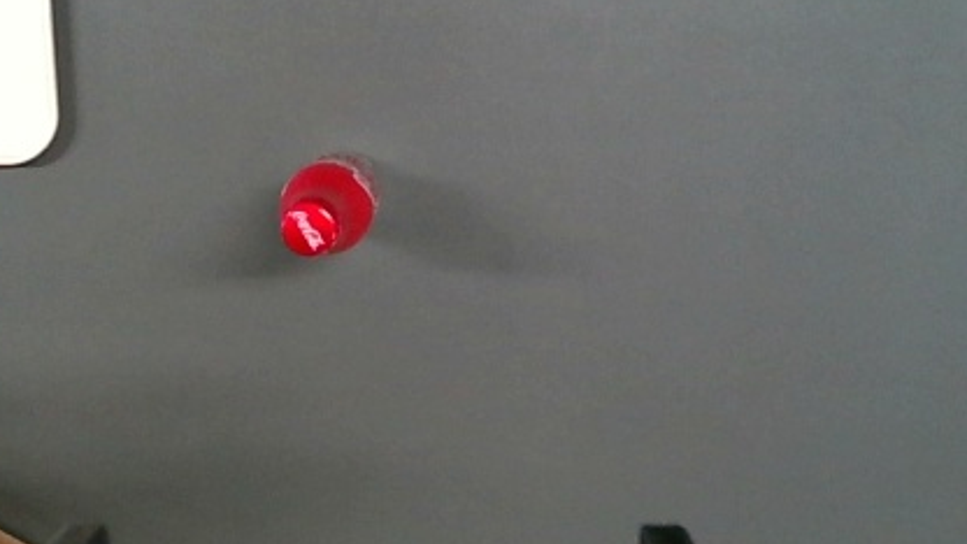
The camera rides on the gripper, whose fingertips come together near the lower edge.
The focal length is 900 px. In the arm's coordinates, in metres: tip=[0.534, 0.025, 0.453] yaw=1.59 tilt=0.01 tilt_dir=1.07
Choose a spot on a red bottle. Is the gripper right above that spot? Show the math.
Red bottle: at (326, 208)
Where the gripper would land: (404, 219)
Offset right in the picture: about -0.036 m
Offset up in the picture: about 0.027 m
Picture right, in the arm's axes = (cos(yaw), sin(yaw)) = (cos(1.59), sin(1.59)) = (-0.019, 1.000)
Picture up, in the arm's axes = (-sin(yaw), cos(yaw)) = (-1.000, -0.019)
Move = offset right * picture right + offset up * picture up = -0.036 * (-0.019, 1.000) + 0.027 * (-1.000, -0.019) = (-0.026, -0.037) m
Target = tip + move = (0.534, 0.025) + (-0.026, -0.037) = (0.508, -0.012) m
Length of the move = sqrt((-0.026)^2 + (-0.037)^2) = 0.045 m
Lined up (within 0.02 m)? 0.045 >= 0.02, so no
